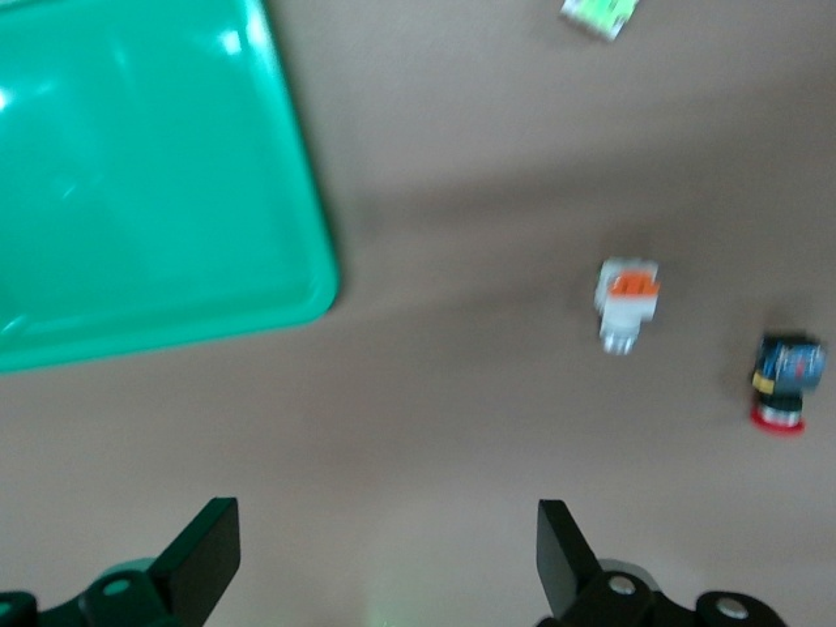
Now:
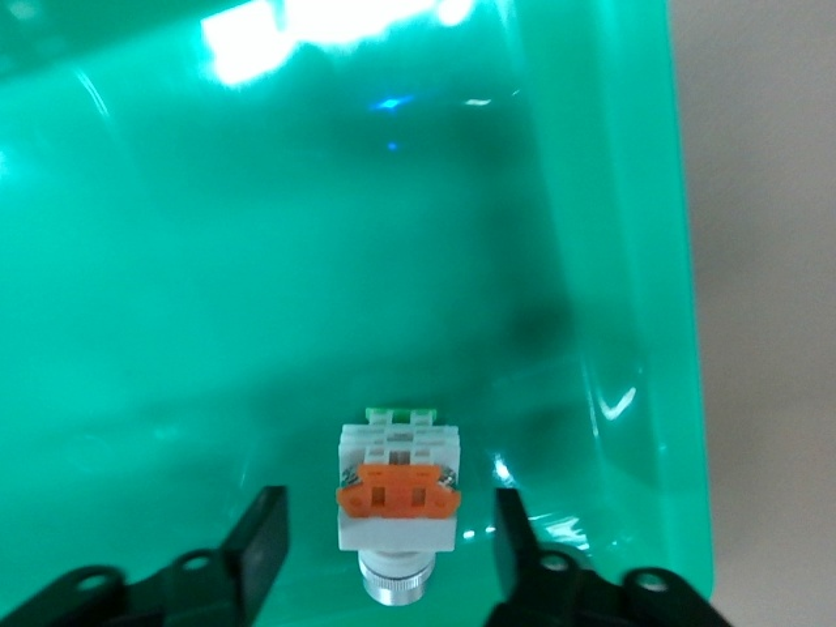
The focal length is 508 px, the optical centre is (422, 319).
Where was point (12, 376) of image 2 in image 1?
[32, 140]
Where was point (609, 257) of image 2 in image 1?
[265, 100]
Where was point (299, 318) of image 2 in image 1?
[157, 126]
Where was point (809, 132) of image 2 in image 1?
[361, 64]
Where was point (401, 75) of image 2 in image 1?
[194, 23]
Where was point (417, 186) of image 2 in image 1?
[203, 70]
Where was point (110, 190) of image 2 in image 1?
[81, 57]
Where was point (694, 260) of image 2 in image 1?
[326, 118]
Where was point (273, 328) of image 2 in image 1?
[146, 130]
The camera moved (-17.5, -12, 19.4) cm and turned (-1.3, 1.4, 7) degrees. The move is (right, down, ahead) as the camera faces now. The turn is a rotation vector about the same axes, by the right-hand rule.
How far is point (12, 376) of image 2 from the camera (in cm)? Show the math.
Same point in image 1: (32, 140)
Lens distortion: small
Without the rotation = (32, 140) rotated by (1.3, -1.4, -7) degrees = (-11, 174)
Parallax in y = 174 - 376 = -202 px
Pixels from centre = 174 - 319 = -145 px
Depth = (focal length * move down - pixels from centre * move ahead) / parallax = (508 * (-12) - (-145) * 19.4) / (-202) = (-6096 - (-2813)) / (-202) = -3283 / (-202) = 16.3 cm
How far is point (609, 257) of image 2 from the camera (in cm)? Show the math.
Same point in image 1: (265, 100)
Lens distortion: small
Without the rotation = (265, 100) rotated by (1.3, -1.4, -7) degrees = (223, 106)
Parallax in x = 223 - 609 = -386 px
Pixels from centre = 223 - 422 = -199 px
Depth = (focal length * move right - pixels from centre * move ahead) / parallax = (508 * (-17.5) - (-199) * 19.4) / (-386) = (-8890 - (-3860.6)) / (-386) = -5029.4 / (-386) = 13.0 cm
